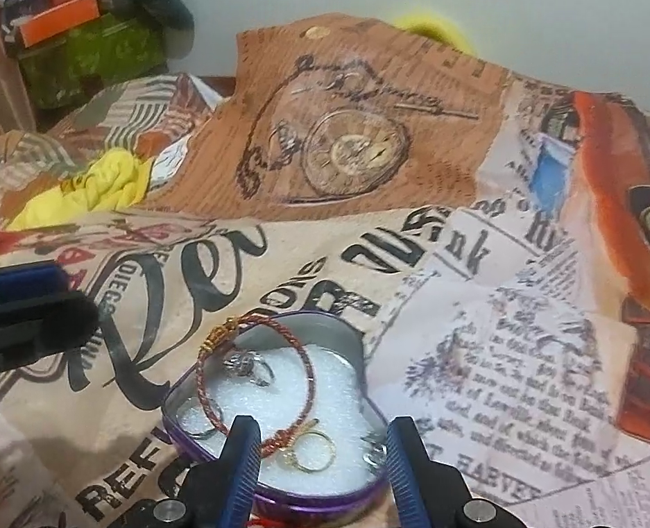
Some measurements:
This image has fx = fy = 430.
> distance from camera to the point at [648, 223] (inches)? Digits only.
16.8
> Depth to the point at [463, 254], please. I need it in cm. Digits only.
30.4
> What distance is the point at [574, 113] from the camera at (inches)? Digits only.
21.9
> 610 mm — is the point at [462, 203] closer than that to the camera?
yes
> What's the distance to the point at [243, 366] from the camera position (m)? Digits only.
0.197
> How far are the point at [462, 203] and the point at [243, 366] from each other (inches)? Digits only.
10.6
